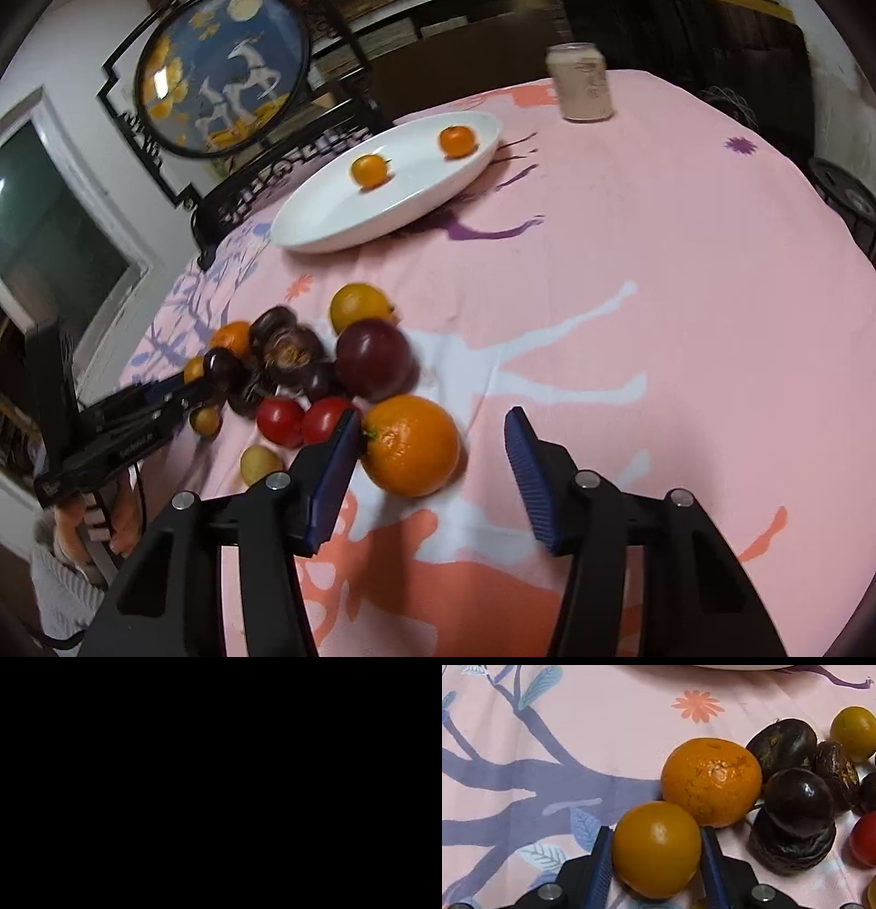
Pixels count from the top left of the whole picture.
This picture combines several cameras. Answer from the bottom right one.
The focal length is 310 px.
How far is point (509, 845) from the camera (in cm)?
13.1
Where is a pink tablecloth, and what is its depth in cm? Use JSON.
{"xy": [454, 738], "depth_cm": 17.5}
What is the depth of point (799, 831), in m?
0.110
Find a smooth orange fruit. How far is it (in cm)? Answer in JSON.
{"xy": [656, 849], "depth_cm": 10.4}
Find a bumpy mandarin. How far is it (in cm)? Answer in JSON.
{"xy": [711, 781], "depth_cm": 12.2}
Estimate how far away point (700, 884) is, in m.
0.125
